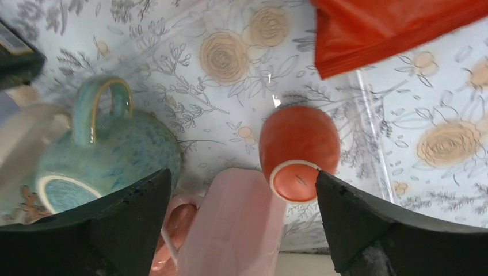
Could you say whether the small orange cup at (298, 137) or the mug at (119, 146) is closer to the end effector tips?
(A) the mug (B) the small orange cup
(B)
